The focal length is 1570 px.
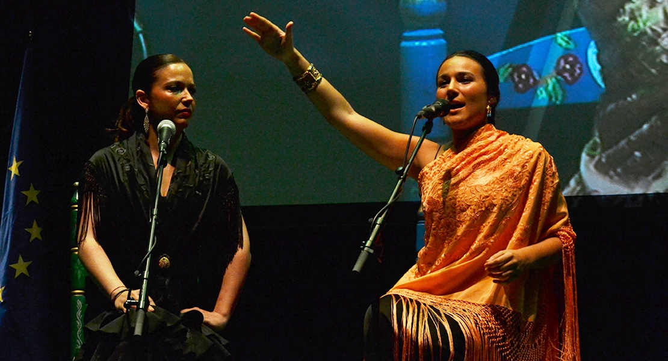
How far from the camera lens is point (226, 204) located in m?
5.35

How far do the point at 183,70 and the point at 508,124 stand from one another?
2.08 m

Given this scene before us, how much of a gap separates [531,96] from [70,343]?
2.33m

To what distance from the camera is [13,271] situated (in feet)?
23.5

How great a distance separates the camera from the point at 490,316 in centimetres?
445

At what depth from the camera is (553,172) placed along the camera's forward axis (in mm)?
4867

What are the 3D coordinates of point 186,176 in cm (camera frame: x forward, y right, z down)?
(521, -49, -1)

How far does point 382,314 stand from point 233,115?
10.6ft

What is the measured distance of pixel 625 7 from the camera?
6742 mm

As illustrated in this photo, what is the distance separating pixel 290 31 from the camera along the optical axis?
5230 millimetres

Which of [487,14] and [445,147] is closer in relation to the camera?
[445,147]

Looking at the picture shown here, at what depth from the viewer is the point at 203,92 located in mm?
7695

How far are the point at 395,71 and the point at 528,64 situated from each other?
0.70 metres

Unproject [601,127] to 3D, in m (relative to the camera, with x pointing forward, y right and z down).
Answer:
(6.71, 1.15, -0.23)

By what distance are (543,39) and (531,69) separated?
5.8 inches

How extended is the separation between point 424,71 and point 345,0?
1.92ft

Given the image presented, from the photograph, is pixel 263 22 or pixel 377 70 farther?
pixel 377 70

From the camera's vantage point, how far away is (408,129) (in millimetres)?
7234

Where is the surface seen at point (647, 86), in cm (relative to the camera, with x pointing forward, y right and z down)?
(658, 132, -40)

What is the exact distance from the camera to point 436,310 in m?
4.43
